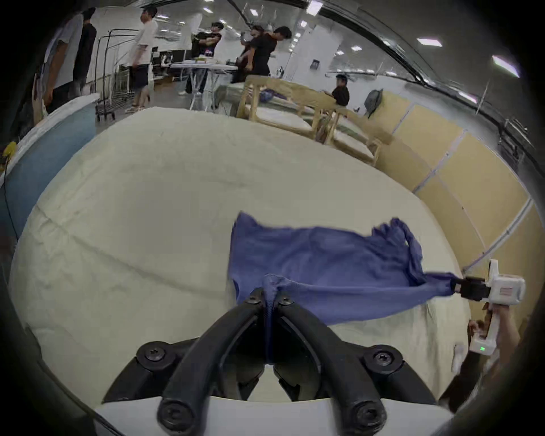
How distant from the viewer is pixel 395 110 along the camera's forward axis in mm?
1617

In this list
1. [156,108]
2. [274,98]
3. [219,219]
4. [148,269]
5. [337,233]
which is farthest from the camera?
[274,98]

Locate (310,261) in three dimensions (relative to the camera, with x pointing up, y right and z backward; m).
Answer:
(-0.066, 0.059, -0.239)

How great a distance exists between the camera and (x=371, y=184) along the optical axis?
24.38 inches

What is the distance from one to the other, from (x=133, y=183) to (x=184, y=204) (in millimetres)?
143

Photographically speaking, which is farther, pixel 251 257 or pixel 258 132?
pixel 258 132

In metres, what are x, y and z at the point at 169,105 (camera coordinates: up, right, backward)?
(1.901, -1.728, -1.908)

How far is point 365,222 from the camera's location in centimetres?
41.7

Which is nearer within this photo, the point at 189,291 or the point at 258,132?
the point at 189,291

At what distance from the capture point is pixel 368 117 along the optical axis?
2.27 m

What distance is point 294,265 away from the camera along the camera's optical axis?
8.94 inches

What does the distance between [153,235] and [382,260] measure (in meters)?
0.47

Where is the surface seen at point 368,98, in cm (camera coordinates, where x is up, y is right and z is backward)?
(217.5, 173.9, -204.2)

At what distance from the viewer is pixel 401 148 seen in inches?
60.78

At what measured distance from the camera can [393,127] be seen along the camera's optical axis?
1.68 meters

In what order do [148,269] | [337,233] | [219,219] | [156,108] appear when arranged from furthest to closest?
1. [156,108]
2. [337,233]
3. [219,219]
4. [148,269]

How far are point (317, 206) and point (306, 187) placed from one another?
66mm

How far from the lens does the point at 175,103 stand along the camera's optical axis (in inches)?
79.63

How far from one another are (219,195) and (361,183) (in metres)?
0.55

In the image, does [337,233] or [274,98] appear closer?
[337,233]

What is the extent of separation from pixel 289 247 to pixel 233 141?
396 millimetres

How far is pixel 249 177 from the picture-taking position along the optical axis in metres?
0.38

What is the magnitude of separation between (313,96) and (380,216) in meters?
0.71
